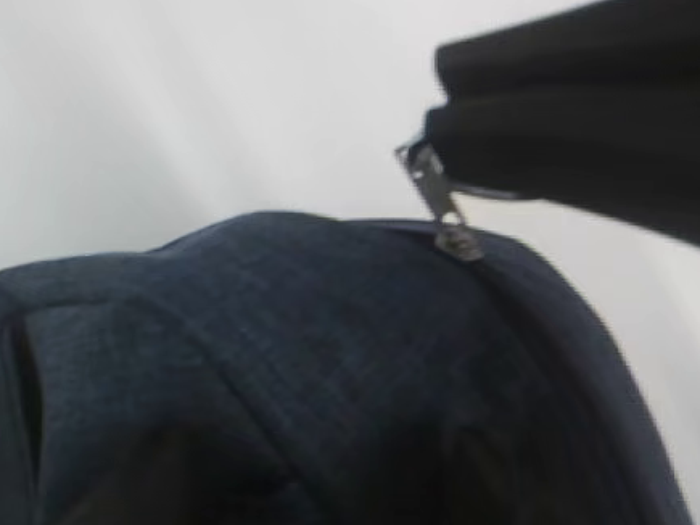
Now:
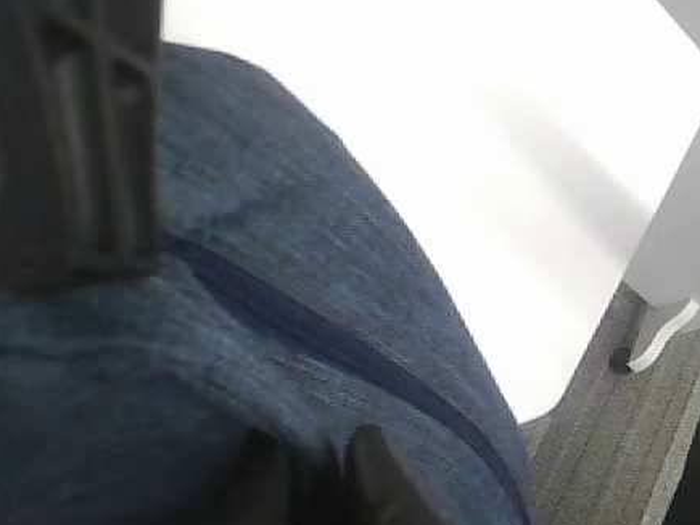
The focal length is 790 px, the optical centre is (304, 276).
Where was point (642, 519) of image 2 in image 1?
out of view
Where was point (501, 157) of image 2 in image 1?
[682, 436]
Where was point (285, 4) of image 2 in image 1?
[517, 219]
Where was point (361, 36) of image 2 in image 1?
[576, 272]
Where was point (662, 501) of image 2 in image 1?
out of view
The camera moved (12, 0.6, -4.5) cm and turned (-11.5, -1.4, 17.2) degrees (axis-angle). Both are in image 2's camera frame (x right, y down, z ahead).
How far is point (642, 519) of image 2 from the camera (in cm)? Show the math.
In image 1: out of view, so can't triangulate
Depth ≈ 153.9 cm
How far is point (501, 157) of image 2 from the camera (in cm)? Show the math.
In image 1: (682, 436)
Lens distortion: small
Corrected for the turn = (682, 436) rotated by (11.5, 1.4, -17.2) degrees = (711, 157)
Parallax in x = 711 − 501 = 210 px
Pixels from centre = 711 − 304 = 407 px
Depth = (focal length × move right − pixels from centre × move ahead) / parallax = (790 × 12 − 407 × (-4.5)) / 210 = (9480 − (-1831.5)) / 210 = 11311.5 / 210 = 53.9 cm
